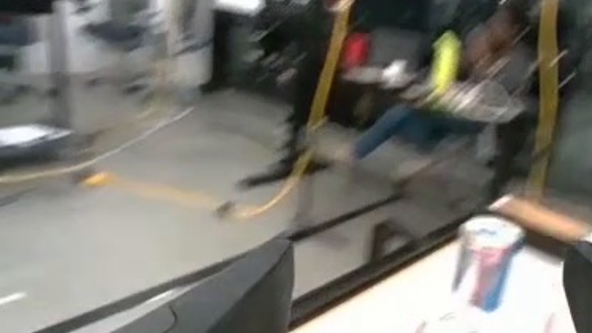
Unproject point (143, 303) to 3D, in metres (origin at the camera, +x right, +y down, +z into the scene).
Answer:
(-0.557, 0.515, 2.026)

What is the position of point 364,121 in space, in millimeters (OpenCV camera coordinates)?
(553, -359, 4060)

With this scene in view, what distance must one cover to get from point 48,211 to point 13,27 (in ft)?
5.080

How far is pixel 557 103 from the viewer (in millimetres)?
3257

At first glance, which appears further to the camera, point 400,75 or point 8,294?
point 400,75

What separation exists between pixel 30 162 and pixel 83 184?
46.5cm

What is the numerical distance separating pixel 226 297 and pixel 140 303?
2085 millimetres

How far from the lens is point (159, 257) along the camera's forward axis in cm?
234.8

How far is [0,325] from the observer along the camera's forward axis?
188.9 cm

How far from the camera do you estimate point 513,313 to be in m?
0.563

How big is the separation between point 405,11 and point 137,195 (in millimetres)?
2185

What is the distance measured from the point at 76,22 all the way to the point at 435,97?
330.9 cm

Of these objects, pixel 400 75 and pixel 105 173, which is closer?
pixel 400 75

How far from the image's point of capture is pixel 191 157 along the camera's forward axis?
3.542 metres

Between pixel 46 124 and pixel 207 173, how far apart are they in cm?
115.8

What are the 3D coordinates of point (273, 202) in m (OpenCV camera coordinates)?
(-0.112, 0.202, 2.959)

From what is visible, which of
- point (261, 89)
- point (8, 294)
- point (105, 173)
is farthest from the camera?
point (261, 89)

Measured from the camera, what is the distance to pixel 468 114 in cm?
199.4

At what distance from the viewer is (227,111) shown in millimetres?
4620

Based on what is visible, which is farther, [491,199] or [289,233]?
[289,233]

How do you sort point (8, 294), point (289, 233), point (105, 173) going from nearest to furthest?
point (8, 294) → point (289, 233) → point (105, 173)

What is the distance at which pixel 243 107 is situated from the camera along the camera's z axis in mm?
4553

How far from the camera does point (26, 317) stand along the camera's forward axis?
1928mm
